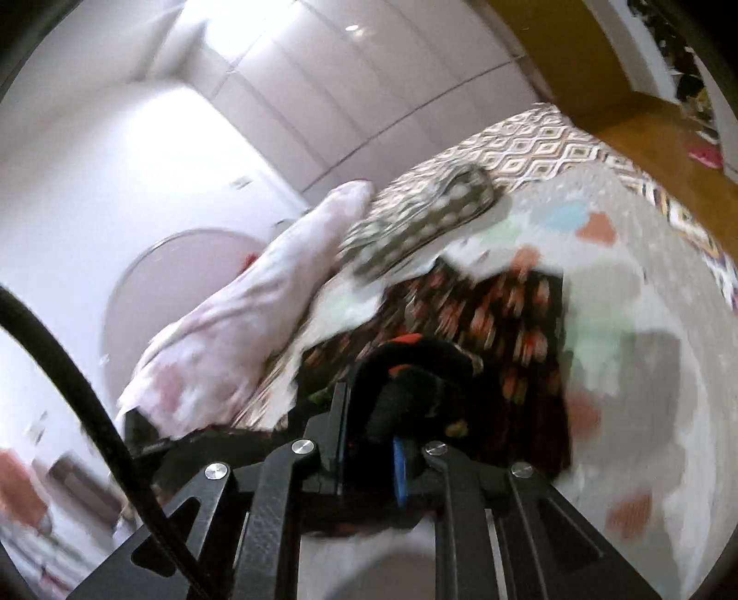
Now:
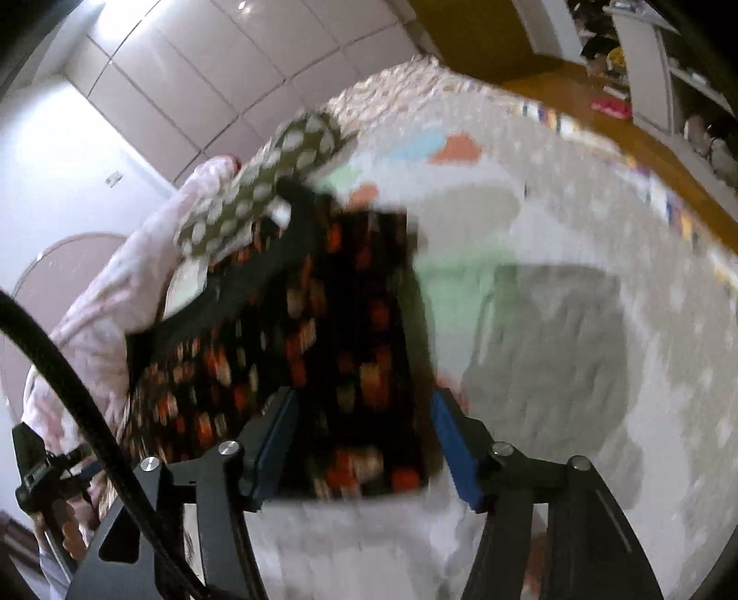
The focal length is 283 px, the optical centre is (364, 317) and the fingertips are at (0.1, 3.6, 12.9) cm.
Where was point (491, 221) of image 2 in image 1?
[622, 298]
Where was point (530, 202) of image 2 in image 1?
[647, 286]
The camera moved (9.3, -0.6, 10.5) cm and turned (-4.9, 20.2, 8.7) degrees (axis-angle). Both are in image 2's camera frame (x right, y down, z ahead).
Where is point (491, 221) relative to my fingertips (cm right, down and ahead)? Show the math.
Same point in image 1: (622, 298)
Lens distortion: too large to triangulate
Estimated depth ≈ 21.0 cm
Right of the camera ≈ 10.6 cm
Down from the camera ≈ -8.0 cm
Offset = (right, down, depth) - fingertips = (10.6, -8.0, 21.0) - (0.1, 3.6, 12.9) = (10.5, -11.6, 8.1) cm
Would closing now pinch that exact spot? no
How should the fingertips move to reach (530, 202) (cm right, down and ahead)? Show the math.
Same point in image 1: (647, 286)
Lens distortion: too large to triangulate
Estimated depth ≈ 19.7 cm
Right of the camera ≈ 14.1 cm
Down from the camera ≈ -9.8 cm
Offset = (right, down, depth) - fingertips = (14.1, -9.8, 19.7) - (0.1, 3.6, 12.9) = (14.0, -13.4, 6.8) cm
Would closing now pinch that exact spot? no
